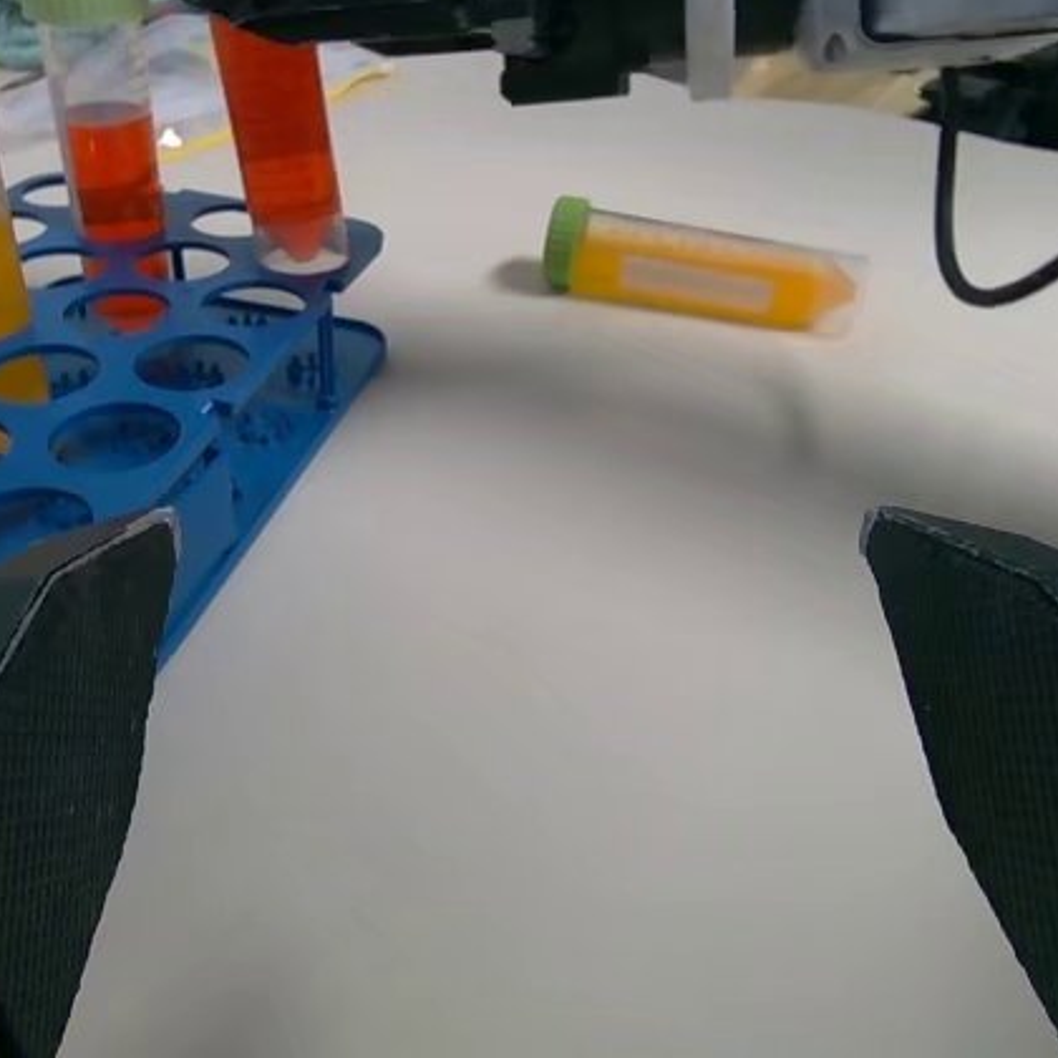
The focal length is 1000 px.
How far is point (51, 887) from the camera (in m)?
0.071
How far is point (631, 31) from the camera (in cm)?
22.5
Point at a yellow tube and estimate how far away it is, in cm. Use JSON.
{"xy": [618, 258], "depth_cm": 38.5}
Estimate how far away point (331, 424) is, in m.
0.305
